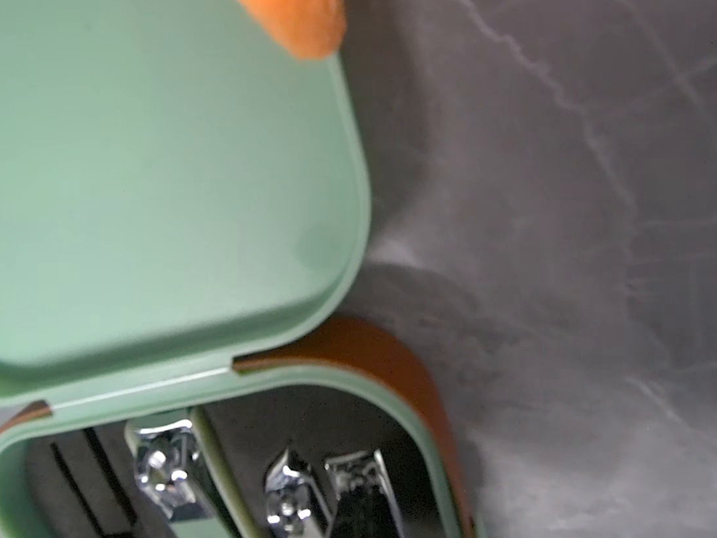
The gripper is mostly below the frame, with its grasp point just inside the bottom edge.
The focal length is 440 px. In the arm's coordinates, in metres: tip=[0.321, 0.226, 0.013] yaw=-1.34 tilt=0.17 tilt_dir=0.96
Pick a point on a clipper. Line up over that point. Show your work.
Clipper: at (299, 498)
Going straight down, the gripper lands at: (343, 510)
Gap right in the picture ~ -0.009 m
Gap up in the picture ~ 0.004 m
Picture right, in the arm's axes = (cos(yaw), sin(yaw)) = (cos(-1.34), sin(-1.34)) = (0.229, -0.973)
Picture up, in the arm's axes = (-sin(yaw), cos(yaw)) = (0.973, 0.229)
Move = gap right * picture right + gap up * picture up = -0.009 * (0.229, -0.973) + 0.004 * (0.973, 0.229) = (0.002, 0.010) m
Goal = tip + move = (0.321, 0.226) + (0.002, 0.010) = (0.323, 0.236) m
Length of the move = sqrt(0.002**2 + 0.010**2) = 0.010 m
Lined up before the move (within 0.02 m)? 0.010 < 0.02, so yes
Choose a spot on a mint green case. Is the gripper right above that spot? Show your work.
Mint green case: at (2, 498)
Going straight down, the gripper lands at: (343, 510)
Gap right in the picture ~ -0.076 m
Gap up in the picture ~ 0.001 m
Picture right, in the arm's axes = (cos(yaw), sin(yaw)) = (cos(-1.34), sin(-1.34)) = (0.229, -0.973)
Picture up, in the arm's axes = (-sin(yaw), cos(yaw)) = (0.973, 0.229)
Move = gap right * picture right + gap up * picture up = -0.076 * (0.229, -0.973) + 0.001 * (0.973, 0.229) = (-0.016, 0.074) m
Goal = tip + move = (0.321, 0.226) + (-0.016, 0.074) = (0.305, 0.300) m
Length of the move = sqrt((-0.016)**2 + 0.074**2) = 0.076 m
Lined up (within 0.02 m)? 0.076 >= 0.02, so no
